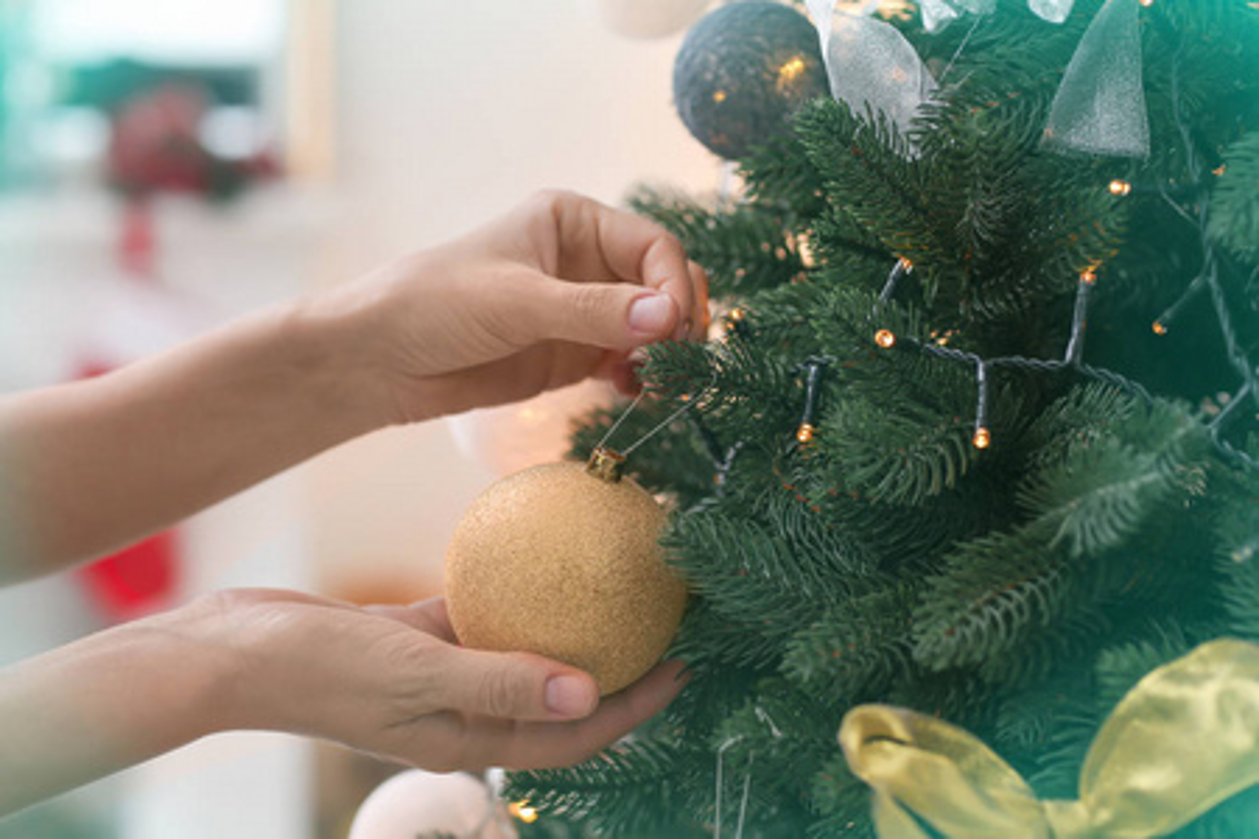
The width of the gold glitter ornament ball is 7.9cm.
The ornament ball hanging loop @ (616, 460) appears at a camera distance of 60.3cm.
